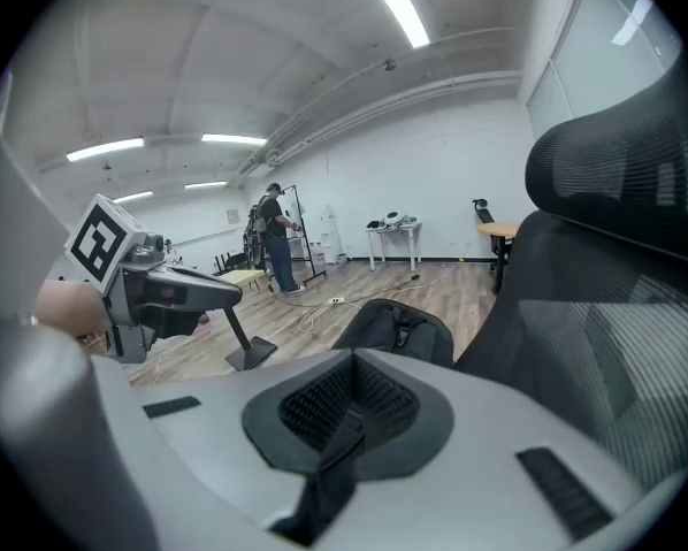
* **proximity winner the surface at (460, 163) vs the surface at (316, 249):** The surface at (460, 163).
* **camera-to-surface at (350, 198) distance:** 11.6 ft.
* **Euclidean distance the surface at (316, 249) to the surface at (253, 335):** 9.8 ft.
* **nearer item, the surface at (406, 342) vs the surface at (473, 224):** The surface at (406, 342).
* **the surface at (253, 335) observed depth:** 6.0 ft.
* **depth at the surface at (433, 113):** 6.3 ft.
